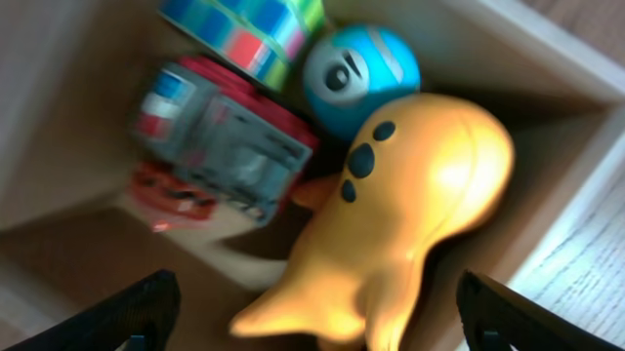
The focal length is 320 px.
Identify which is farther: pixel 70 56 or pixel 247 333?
pixel 247 333

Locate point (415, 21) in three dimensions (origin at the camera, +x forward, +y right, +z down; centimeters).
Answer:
(12.7, 4.1, -6.2)

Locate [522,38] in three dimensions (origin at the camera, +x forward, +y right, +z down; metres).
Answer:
(0.103, 0.068, -0.045)

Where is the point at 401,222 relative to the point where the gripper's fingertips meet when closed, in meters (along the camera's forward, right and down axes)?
(0.026, 0.034, -0.016)

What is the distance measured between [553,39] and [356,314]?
0.12 meters

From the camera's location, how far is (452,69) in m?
0.14

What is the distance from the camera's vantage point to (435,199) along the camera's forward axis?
11.7cm

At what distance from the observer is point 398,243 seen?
122mm

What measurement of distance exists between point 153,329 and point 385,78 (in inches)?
4.96

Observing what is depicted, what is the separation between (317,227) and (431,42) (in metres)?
0.10

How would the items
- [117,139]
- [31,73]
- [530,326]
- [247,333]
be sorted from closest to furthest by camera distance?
[530,326]
[31,73]
[247,333]
[117,139]

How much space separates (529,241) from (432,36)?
87mm

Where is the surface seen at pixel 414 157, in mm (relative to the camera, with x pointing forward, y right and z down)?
(116, 36, -7)

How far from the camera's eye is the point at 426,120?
117 mm

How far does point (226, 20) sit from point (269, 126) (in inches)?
2.20

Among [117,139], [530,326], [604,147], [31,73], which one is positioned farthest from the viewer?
[117,139]

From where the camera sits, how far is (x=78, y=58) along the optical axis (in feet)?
0.43

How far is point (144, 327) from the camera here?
3.16 inches

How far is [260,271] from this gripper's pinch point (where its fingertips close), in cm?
13.4

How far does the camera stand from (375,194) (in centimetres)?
12.3

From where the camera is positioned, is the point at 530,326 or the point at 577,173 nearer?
the point at 530,326

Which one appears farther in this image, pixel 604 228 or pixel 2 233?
pixel 604 228

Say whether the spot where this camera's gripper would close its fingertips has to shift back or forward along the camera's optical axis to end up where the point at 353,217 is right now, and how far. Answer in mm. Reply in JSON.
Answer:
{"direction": "forward", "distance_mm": 36}

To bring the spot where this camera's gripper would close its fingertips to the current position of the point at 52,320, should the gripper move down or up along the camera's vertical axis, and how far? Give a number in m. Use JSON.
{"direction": "down", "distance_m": 0.024}

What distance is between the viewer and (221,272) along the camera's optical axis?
8.70 inches

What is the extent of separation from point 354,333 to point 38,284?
13.9 centimetres

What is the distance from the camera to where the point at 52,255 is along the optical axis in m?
0.15
